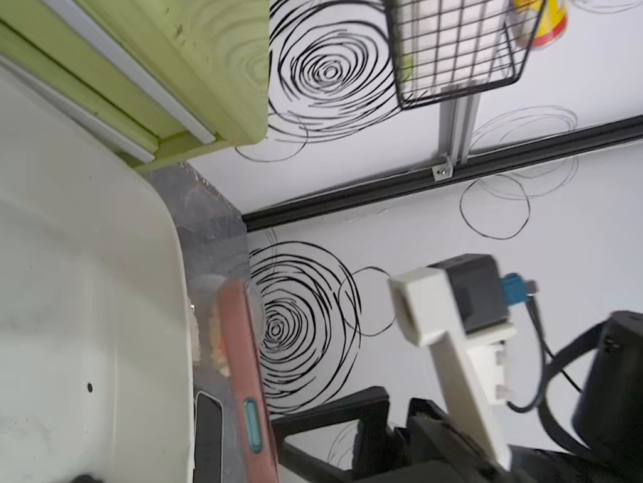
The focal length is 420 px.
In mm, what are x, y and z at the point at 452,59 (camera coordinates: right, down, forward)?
(86, -113, 288)

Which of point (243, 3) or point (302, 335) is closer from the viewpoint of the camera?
point (243, 3)

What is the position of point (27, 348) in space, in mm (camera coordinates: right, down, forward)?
(-211, 72, 288)

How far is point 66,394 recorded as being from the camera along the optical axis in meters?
0.31

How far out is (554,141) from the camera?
76.4 centimetres

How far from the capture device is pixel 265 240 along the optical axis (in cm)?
86.4

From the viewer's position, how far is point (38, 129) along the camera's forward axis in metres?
0.26

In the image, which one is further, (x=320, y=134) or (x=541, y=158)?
(x=541, y=158)

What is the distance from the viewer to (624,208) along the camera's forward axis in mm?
732

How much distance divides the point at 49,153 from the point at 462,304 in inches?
11.01

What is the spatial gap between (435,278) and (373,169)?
621mm

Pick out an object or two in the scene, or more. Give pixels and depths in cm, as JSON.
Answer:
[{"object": "pink-cased phone", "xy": [243, 369], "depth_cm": 16.4}]

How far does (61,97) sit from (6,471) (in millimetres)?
232

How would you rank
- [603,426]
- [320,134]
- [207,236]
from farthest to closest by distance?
1. [320,134]
2. [207,236]
3. [603,426]

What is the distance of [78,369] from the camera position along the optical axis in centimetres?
33.0

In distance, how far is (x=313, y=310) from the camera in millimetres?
801

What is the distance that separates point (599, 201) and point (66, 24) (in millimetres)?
801

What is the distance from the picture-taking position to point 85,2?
0.695 feet
